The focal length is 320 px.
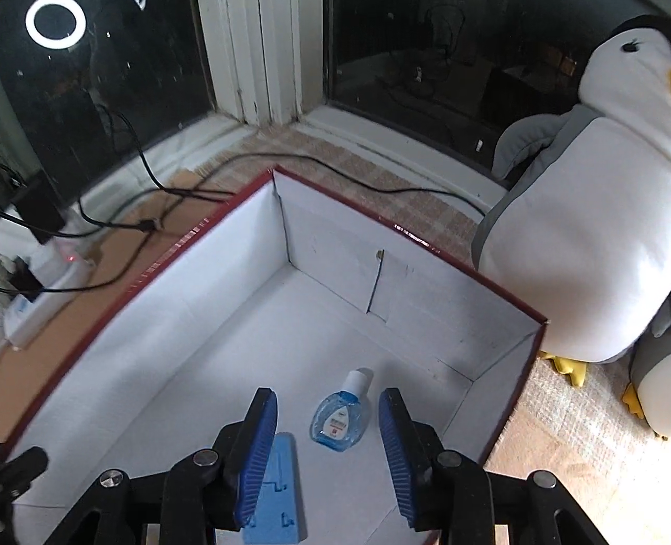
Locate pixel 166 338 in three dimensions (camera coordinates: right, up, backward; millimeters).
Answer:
(-113, -42, -193)

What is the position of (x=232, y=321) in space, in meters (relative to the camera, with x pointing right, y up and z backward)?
(-0.083, -0.038, -0.249)

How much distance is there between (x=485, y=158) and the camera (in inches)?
13.36

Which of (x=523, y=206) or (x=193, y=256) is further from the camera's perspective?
(x=523, y=206)

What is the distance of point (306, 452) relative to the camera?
0.632ft

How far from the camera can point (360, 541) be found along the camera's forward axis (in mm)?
156

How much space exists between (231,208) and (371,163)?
0.785 feet

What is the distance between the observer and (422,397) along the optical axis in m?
0.217

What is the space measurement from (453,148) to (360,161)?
119 mm

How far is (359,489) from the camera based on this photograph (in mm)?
178

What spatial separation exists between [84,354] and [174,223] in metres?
0.214

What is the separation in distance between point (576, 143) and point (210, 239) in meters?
0.243

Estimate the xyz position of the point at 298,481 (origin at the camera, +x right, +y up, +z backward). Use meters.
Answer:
(-0.024, -0.136, -0.180)

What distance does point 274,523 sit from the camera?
0.512 feet

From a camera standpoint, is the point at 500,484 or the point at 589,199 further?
the point at 589,199

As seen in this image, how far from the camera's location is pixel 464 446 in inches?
5.46

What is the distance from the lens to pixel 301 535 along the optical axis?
0.157m

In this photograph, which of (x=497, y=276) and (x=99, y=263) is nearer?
(x=497, y=276)

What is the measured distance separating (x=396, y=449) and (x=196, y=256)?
0.512ft

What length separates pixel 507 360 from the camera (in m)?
0.171

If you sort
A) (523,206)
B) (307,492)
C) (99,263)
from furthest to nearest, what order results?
(99,263)
(523,206)
(307,492)

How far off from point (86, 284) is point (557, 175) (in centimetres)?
43.1

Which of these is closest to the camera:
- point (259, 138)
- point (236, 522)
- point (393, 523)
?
point (236, 522)
